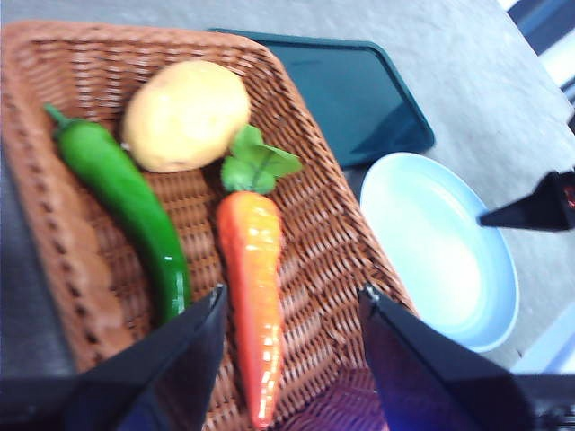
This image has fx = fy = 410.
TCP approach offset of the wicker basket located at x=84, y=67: 0.159m.
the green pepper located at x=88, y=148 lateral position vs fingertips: Left by 0.118m.
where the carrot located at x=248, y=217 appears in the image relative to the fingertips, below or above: Above.
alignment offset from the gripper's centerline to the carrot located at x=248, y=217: Left by 0.029m, down by 0.020m.
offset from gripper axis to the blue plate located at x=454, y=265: Right by 0.166m, down by 0.125m.
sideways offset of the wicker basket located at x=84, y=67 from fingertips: Left by 0.131m.
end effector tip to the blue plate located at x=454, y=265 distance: 0.337m.
